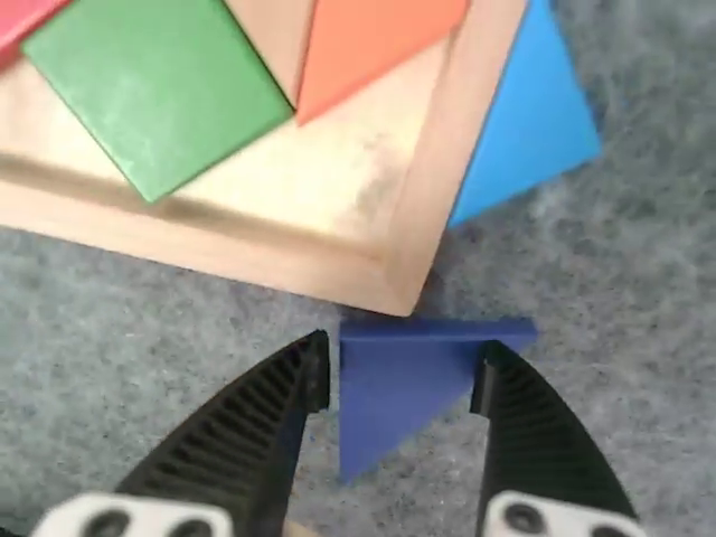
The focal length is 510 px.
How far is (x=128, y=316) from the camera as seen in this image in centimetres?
13.1

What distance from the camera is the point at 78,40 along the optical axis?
0.09 meters

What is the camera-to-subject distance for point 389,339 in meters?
0.12

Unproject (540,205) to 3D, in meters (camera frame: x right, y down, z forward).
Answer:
(0.042, -0.013, 0.113)

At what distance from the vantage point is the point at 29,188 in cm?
10.9

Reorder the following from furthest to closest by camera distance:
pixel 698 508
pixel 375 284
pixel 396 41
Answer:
pixel 698 508 → pixel 375 284 → pixel 396 41

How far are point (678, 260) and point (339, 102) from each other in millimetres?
85

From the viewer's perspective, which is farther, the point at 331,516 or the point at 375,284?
the point at 331,516

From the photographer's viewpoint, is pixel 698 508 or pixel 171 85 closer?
pixel 171 85

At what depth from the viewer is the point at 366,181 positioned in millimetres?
110

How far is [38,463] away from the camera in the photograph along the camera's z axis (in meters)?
0.16

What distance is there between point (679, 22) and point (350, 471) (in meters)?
0.13

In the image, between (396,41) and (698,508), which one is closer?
(396,41)

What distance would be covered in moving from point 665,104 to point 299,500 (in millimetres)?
146

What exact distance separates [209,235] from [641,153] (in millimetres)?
93

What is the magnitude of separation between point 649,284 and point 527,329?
3.0cm

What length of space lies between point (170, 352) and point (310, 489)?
0.06 m

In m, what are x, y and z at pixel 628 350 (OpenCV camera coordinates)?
(0.070, 0.022, 0.130)

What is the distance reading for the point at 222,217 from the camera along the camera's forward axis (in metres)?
0.11

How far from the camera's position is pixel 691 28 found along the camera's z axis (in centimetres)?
9.5

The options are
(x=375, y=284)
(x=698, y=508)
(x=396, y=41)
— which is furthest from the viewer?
(x=698, y=508)

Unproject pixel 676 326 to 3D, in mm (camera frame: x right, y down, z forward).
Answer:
(80, 16, 125)

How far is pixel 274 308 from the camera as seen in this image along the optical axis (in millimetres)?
128
